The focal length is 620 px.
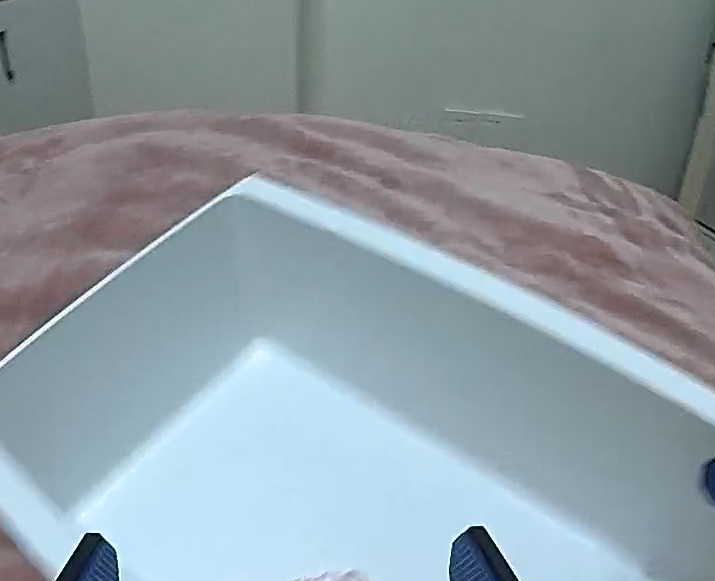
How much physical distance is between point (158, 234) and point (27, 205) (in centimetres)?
13.6

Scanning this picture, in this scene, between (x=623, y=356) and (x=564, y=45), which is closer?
(x=623, y=356)

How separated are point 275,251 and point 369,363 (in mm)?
69

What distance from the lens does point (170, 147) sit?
19.32 inches

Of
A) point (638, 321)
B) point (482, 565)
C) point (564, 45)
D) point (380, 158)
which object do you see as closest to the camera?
point (482, 565)

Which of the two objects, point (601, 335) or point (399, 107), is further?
point (399, 107)

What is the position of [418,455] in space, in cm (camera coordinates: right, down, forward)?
(3.0, 7.8, 28.7)

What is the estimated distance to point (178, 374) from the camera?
0.958 feet

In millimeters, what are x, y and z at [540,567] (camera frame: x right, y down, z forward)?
(84, 118, 244)

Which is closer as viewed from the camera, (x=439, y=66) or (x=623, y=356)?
(x=623, y=356)

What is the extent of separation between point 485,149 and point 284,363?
12.27 inches

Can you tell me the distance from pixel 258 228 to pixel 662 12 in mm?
1167

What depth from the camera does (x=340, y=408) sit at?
309mm

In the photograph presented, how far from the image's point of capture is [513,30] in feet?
3.62

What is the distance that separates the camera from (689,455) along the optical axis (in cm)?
19.6

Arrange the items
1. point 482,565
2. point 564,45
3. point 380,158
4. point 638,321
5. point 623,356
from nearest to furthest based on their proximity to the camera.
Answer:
point 482,565
point 623,356
point 638,321
point 380,158
point 564,45

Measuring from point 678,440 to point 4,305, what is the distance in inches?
14.80

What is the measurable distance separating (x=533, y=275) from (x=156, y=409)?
9.45 inches

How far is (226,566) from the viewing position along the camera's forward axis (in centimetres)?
24.3

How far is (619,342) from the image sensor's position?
20.8 cm

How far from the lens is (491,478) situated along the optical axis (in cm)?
27.6

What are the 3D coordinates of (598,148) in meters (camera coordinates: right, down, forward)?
(0.535, -0.325, 1.268)

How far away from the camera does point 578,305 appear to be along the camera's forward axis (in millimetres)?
353
